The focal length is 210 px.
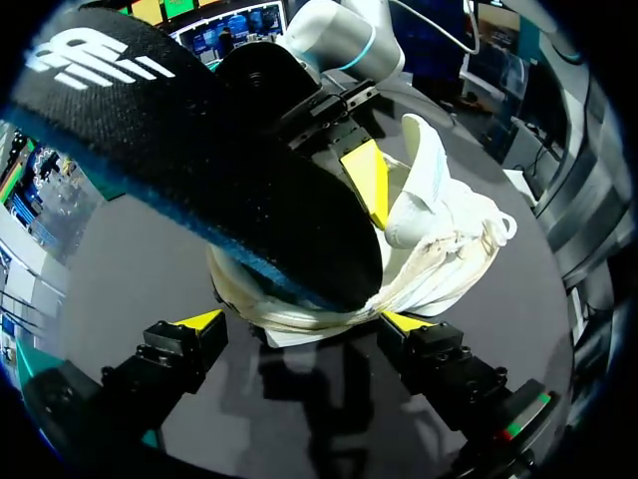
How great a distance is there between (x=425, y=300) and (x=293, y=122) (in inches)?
6.40

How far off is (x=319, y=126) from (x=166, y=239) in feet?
0.836

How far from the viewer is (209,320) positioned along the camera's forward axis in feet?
0.287

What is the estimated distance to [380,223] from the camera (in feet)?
0.326

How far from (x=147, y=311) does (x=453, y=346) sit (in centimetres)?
29.8

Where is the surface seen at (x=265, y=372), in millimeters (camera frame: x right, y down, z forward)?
(-41, 122, 160)

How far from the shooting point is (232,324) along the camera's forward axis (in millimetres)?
186

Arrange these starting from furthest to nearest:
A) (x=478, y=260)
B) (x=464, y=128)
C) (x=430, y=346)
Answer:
(x=464, y=128) → (x=478, y=260) → (x=430, y=346)

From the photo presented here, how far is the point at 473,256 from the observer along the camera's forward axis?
13.9 cm

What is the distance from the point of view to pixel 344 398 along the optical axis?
0.142 metres

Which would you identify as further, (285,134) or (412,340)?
(285,134)

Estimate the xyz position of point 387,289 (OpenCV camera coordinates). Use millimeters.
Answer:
(43, 30, 111)

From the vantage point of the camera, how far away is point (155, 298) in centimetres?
20.3

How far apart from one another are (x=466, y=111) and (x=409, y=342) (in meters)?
3.772

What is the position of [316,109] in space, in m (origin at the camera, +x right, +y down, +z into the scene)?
(0.004, -0.089, 0.128)

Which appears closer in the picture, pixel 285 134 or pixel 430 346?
pixel 430 346

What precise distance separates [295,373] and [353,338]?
61 mm

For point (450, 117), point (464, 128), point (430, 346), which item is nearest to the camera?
point (430, 346)

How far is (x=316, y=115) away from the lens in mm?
127

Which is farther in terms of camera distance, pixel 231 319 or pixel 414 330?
pixel 231 319

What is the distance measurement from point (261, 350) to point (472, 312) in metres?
0.218

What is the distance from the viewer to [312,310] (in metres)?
0.114

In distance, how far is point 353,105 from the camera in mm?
132
